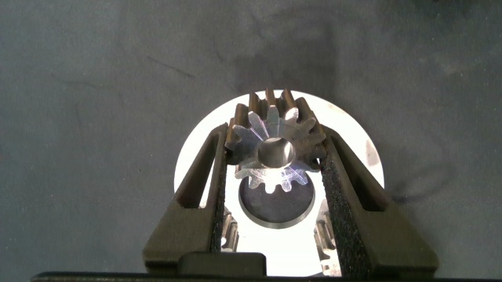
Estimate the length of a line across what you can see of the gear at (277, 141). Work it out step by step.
True size ≈ 3.9 cm
Endpoints: (226, 141), (321, 141)
Size in the image = 321 - 226 = 95 px
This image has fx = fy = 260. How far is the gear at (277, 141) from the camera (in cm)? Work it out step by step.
Distance from the camera = focal length * true size / size in the image = 260 * 3.9 / 95 = 10.7 cm
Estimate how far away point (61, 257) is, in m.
0.207
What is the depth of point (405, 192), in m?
0.173
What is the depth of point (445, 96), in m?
0.155
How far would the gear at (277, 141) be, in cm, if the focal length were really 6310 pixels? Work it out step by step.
Distance from the camera = focal length * true size / size in the image = 6310 * 3.9 / 95 = 259.0 cm
